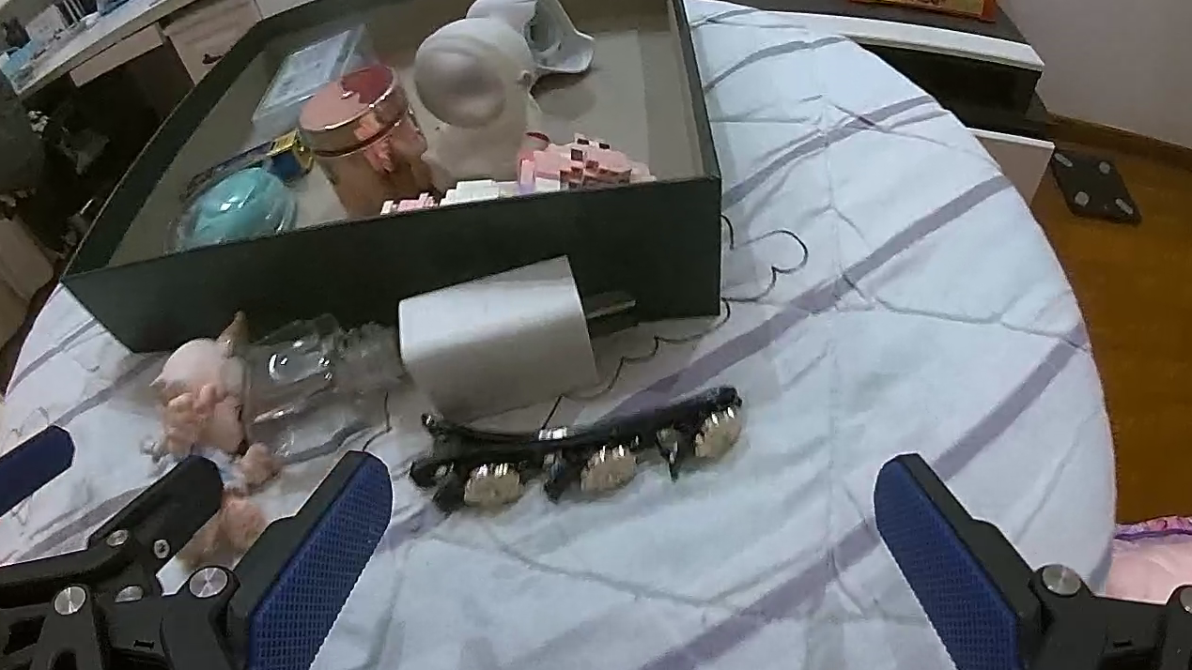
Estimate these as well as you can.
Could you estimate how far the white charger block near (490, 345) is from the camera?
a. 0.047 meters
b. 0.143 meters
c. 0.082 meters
b
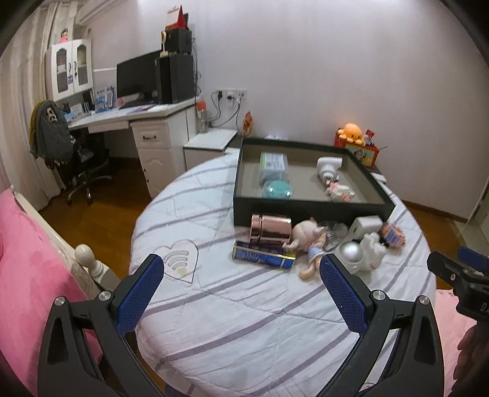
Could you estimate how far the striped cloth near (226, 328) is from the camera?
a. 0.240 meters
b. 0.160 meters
b
